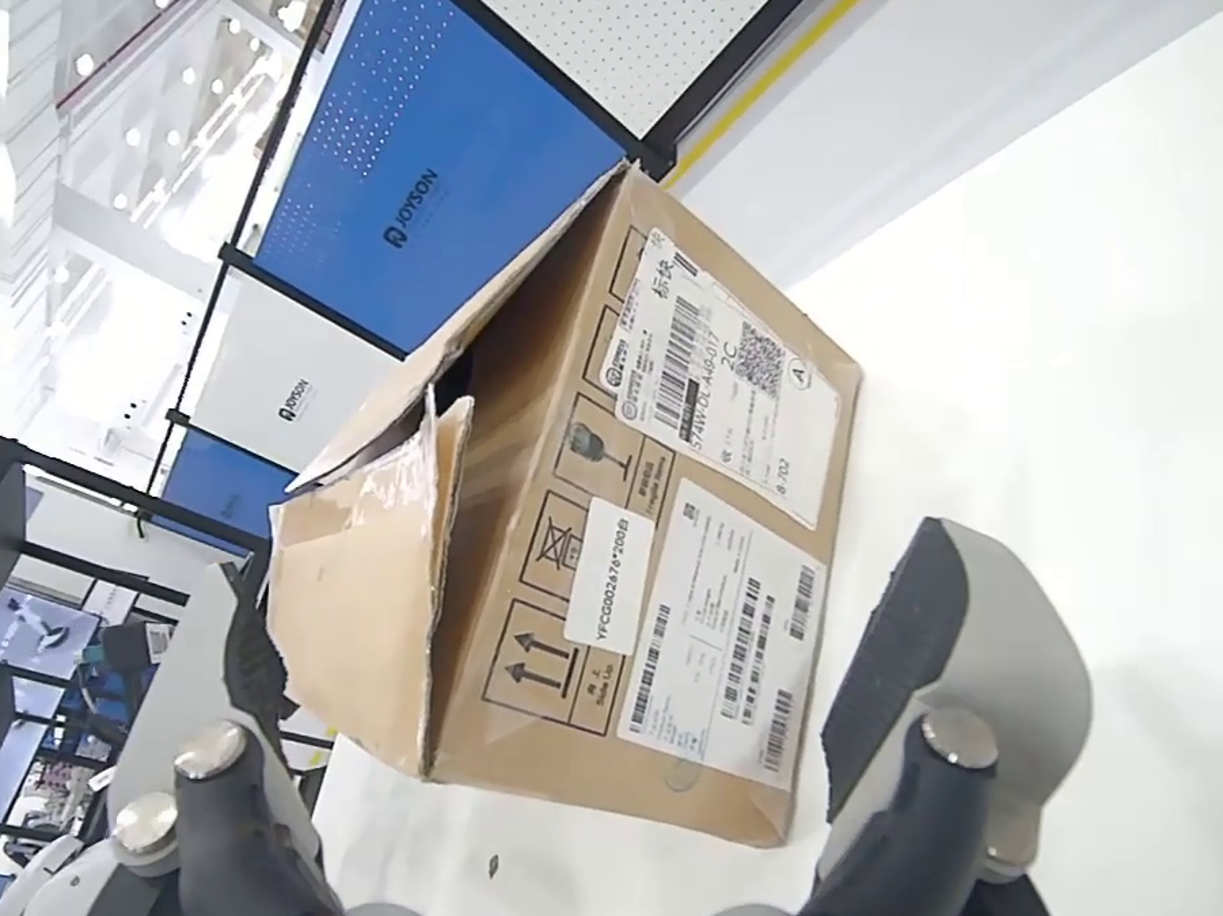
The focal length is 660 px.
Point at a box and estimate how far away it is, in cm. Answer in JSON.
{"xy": [553, 569], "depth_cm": 22.2}
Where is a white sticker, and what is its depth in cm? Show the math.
Pixel: (716, 692)
Endpoints: (701, 762), (761, 528)
Size in pixels = sqrt((761 - 701)^2 + (762 - 528)^2) = 242 px
Physical size ≈ 9.4 cm
Depth = focal length * physical size / size in pixels = 660 * 9.4 / 242 = 25.6 cm
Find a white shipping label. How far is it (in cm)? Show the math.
Pixel: (607, 593)
Endpoints: (597, 646), (624, 509)
Size in pixels = sqrt((624 - 597)^2 + (646 - 509)^2) = 140 px
Physical size ≈ 4.9 cm
Depth = focal length * physical size / size in pixels = 660 * 4.9 / 140 = 23.1 cm
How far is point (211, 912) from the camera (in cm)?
6.5
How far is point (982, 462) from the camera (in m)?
0.26
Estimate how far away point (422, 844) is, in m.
0.53
